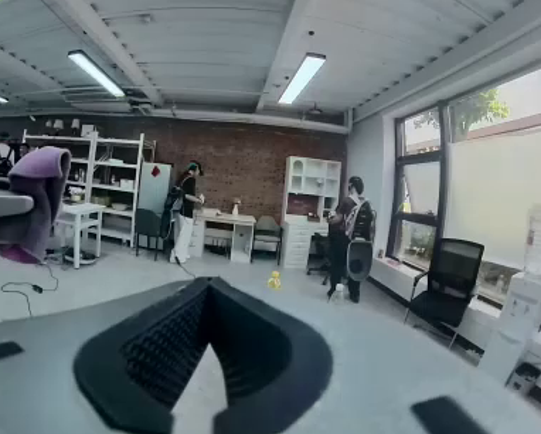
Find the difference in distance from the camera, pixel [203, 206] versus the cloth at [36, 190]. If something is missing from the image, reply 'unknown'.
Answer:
3.80 meters
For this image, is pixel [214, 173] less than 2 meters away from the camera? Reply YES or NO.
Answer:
NO
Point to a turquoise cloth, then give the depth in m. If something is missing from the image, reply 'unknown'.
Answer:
unknown
